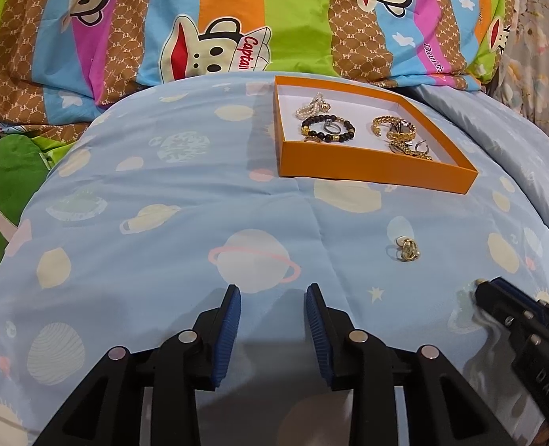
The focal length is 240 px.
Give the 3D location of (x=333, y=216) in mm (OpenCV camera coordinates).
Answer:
(42, -5, 167)

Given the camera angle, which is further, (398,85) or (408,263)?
(398,85)

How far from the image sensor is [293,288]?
0.428 ft

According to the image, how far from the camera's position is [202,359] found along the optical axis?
0.228 feet

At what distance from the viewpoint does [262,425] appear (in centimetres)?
8.2

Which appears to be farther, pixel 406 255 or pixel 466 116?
pixel 466 116

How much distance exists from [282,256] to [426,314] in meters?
0.098

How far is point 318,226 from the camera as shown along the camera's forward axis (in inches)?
6.33

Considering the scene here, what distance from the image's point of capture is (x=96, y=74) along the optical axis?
34.5 cm

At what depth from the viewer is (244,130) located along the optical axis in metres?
0.242

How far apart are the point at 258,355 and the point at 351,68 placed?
1.720 feet

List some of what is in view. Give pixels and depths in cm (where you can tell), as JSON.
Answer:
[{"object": "bright striped cartoon-monkey quilt", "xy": [233, 30], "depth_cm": 35.9}, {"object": "green cushion", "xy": [7, 176]}, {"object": "orange tray", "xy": [375, 170], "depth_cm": 18.7}, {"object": "black bead bracelet", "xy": [328, 129]}, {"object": "gold ring", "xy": [408, 248]}]

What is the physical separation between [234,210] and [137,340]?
0.105 m

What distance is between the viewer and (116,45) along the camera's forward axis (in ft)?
1.127

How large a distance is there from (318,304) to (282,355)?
3.3 cm

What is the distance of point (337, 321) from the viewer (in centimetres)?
8.9

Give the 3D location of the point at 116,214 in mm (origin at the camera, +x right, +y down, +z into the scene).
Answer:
(-120, -7, 157)

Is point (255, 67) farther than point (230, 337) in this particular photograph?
Yes
